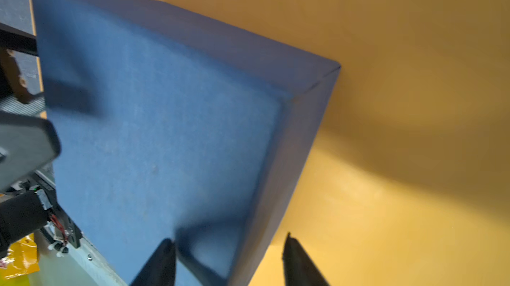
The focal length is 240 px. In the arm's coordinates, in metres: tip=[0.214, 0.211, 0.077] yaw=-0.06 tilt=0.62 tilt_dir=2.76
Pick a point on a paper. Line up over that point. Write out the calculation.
Paper: pixel (403, 56)
Where the gripper would land: (226, 251)
Error right in the picture ≈ 0.047 m
Error up in the picture ≈ 0.068 m
Picture right, in the arm's axes = (cos(yaw), sin(yaw)) = (cos(-0.06), sin(-0.06)) = (0.998, -0.060)
Picture up, in the arm's axes = (-sin(yaw), cos(yaw)) = (0.060, 0.998)
Move = error right · picture right + error up · picture up = 0.047 · (0.998, -0.060) + 0.068 · (0.060, 0.998) = (0.051, 0.065) m
Target = tip + move = (0.214, 0.211) + (0.051, 0.065) = (0.265, 0.276) m
Distance to move = √(0.051² + 0.065²) = 0.083 m
Lined up before the move (within 0.02 m)? 0.083 ≥ 0.02, so no
